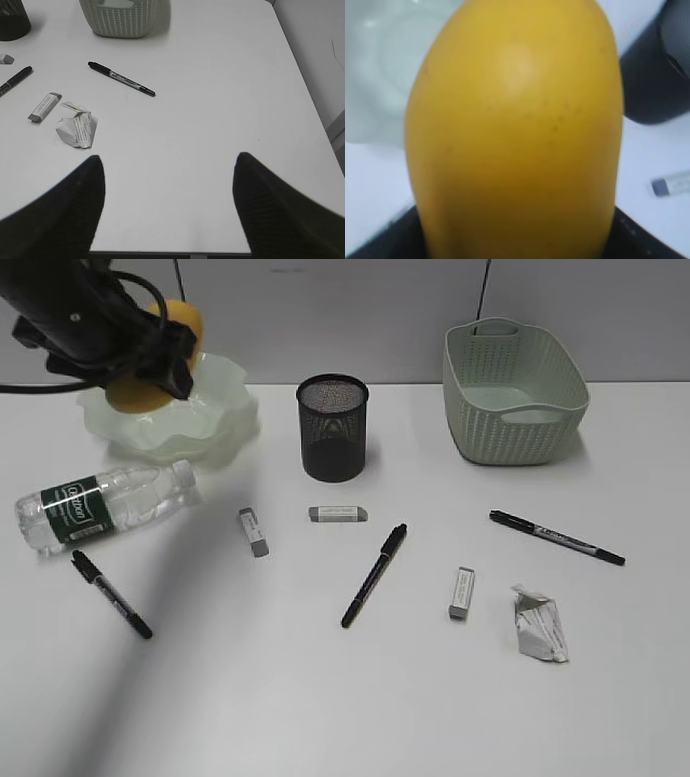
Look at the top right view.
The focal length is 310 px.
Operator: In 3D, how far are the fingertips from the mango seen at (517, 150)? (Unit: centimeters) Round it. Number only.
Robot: 6
